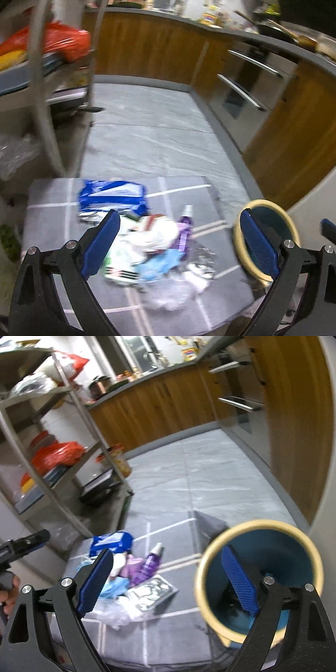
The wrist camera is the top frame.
Which one is farther, camera-wise: the round bin at x=262, y=202 or the grey mat at x=50, y=222?
the round bin

From where the camera sits, does the purple spray bottle at x=185, y=233 lie nearer than the light blue glove at x=161, y=263?
no

Is the blue pack at x=112, y=196 in front of the spot at x=159, y=123, as seen from the camera?
yes

